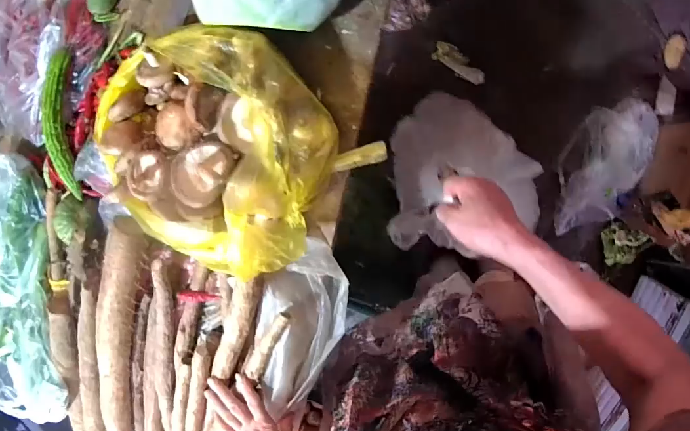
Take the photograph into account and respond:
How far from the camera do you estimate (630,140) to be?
2.944 feet

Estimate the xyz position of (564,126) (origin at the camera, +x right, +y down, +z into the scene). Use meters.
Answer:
(0.602, -0.254, 0.974)

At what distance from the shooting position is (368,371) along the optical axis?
1.893 feet

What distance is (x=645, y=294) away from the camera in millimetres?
834

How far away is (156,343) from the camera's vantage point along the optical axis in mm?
515

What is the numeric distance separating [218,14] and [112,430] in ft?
2.184

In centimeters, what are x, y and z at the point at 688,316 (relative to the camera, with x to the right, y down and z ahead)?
(79.3, 21.2, 65.2)

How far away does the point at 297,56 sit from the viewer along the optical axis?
1.436 ft

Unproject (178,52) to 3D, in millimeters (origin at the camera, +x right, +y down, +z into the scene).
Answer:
(-171, -172, 369)

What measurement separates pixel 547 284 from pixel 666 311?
73.5 centimetres

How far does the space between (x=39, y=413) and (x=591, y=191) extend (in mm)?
1433

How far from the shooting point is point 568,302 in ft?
1.061

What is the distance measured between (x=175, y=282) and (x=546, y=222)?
96.0 centimetres

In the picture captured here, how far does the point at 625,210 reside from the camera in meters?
0.920

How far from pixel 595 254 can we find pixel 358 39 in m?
0.942

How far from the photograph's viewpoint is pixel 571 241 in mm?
1004

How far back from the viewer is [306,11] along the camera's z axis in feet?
1.150
